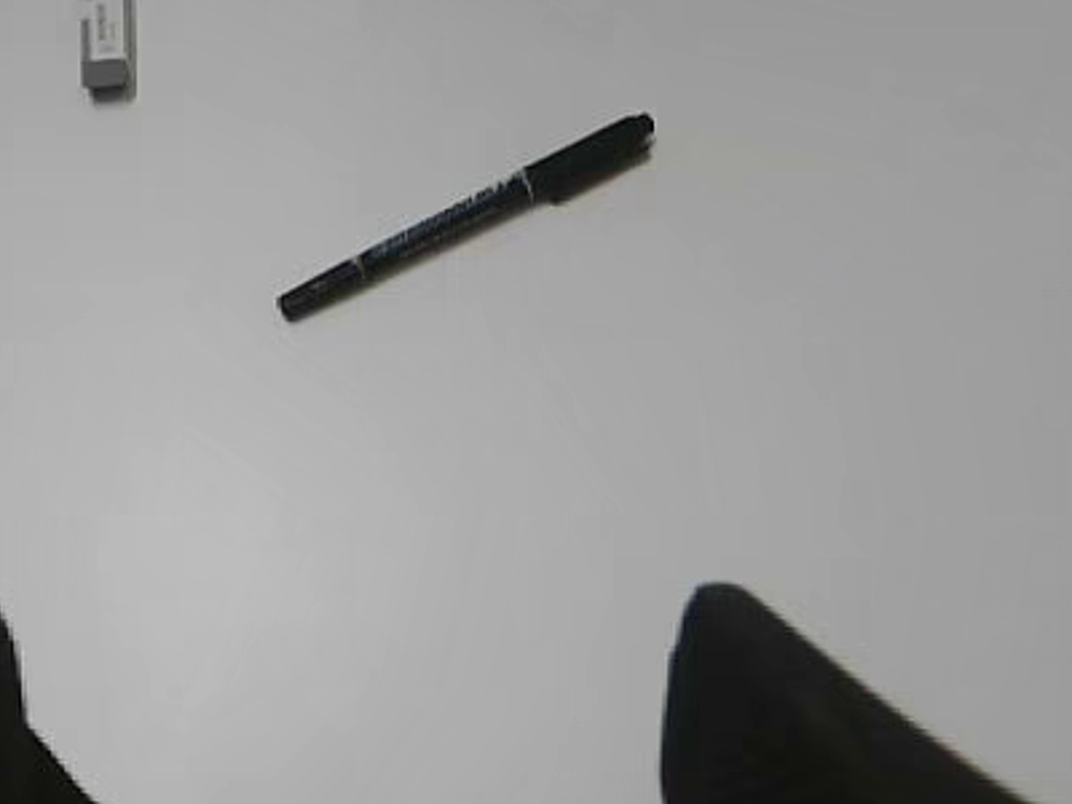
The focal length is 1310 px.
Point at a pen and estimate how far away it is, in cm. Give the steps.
Pixel: (464, 218)
Endpoints: (281, 315), (653, 129)
Size in pixels = √((653 − 281)² + (315 − 129)²) = 416 px
Real size ≈ 13.6 cm
Distance = focal length × real size / size in pixels = 1310 × 13.6 / 416 = 42.8 cm
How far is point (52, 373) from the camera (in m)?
0.406
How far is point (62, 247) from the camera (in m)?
0.431
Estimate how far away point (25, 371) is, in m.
0.407
